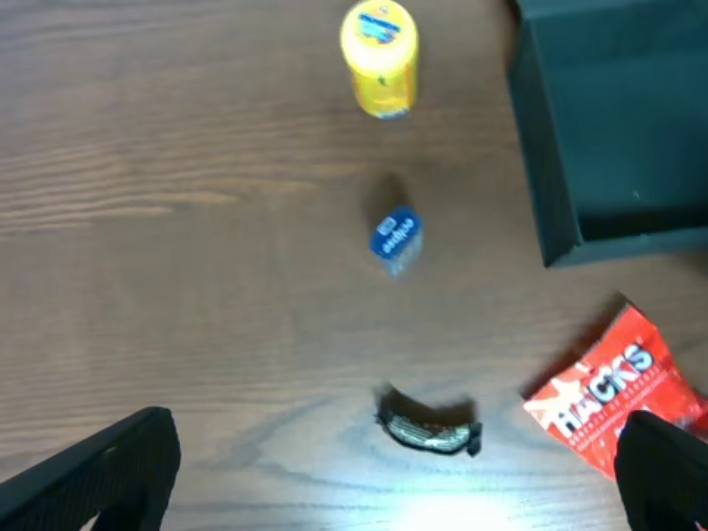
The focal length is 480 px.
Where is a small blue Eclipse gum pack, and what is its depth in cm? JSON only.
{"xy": [394, 244], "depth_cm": 33.2}
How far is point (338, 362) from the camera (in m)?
0.394
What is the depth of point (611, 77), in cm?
42.4
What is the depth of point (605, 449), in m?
0.348
